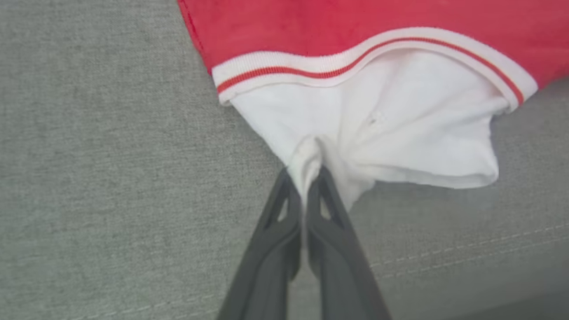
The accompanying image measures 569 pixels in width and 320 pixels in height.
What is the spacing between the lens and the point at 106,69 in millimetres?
166

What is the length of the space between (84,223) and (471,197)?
177 millimetres

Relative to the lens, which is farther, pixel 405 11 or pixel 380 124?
pixel 405 11

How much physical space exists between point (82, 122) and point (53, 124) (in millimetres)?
12

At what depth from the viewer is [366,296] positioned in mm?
63

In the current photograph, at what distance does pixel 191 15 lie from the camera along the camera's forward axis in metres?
0.174

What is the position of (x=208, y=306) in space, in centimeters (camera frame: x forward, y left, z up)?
(14.4, 3.1, -6.0)

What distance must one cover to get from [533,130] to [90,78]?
0.744ft

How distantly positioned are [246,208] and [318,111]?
0.174 ft

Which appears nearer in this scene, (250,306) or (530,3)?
(250,306)

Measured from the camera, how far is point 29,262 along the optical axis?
5.67 inches

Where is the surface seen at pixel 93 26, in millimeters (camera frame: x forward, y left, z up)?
(172, 93, 66)

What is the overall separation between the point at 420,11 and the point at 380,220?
0.114 metres

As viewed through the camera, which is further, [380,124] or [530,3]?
[530,3]

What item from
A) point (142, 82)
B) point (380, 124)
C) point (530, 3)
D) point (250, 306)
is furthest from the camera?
point (530, 3)

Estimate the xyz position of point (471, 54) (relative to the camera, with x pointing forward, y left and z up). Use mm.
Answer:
(152, -89, 50)

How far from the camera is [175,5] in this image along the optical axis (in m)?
0.178

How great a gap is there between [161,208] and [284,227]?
8.9 centimetres

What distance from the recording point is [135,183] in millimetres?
153

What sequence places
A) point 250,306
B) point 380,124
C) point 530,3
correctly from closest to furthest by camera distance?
point 250,306, point 380,124, point 530,3

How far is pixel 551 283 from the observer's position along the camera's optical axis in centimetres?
16.9

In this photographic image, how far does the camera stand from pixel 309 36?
0.170m

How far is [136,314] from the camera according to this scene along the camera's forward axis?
142 millimetres
